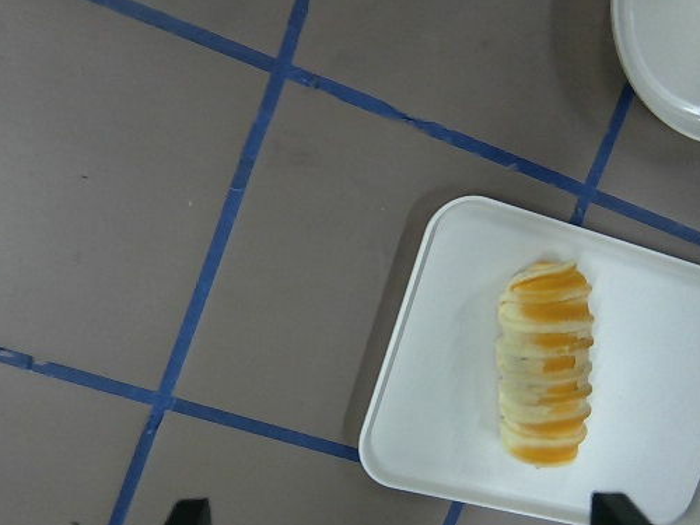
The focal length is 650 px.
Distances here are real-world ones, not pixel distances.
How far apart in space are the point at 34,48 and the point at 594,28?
367 mm

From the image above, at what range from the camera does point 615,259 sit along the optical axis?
484 millimetres

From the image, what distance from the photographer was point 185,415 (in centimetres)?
44.8

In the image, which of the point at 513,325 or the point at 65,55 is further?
the point at 513,325

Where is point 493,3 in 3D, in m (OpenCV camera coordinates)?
(0.096, -0.174, 0.440)

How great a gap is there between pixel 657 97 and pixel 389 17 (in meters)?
0.197

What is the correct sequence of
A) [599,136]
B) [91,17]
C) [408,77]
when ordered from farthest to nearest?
[599,136] → [408,77] → [91,17]

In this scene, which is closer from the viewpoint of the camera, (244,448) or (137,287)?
(137,287)

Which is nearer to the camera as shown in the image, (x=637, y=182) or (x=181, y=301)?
(x=181, y=301)

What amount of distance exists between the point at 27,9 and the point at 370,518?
41.3cm

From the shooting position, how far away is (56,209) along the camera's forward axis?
0.413m

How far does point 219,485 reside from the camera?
0.460 metres

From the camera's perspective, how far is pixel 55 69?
1.313ft

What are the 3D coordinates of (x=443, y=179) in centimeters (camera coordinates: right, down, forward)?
(6.5, -5.7, 45.4)

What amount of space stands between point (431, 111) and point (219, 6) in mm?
153

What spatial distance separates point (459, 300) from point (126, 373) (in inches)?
9.30

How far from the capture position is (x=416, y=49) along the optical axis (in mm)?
436

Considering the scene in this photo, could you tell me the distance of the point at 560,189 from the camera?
1.543 ft

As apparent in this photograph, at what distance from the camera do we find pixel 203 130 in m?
0.421

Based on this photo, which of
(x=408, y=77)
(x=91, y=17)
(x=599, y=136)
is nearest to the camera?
(x=91, y=17)

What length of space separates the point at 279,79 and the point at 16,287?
0.707ft

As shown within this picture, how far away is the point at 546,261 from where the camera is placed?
475 millimetres

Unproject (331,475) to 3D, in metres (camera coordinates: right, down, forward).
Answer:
(-0.014, 0.156, 0.474)
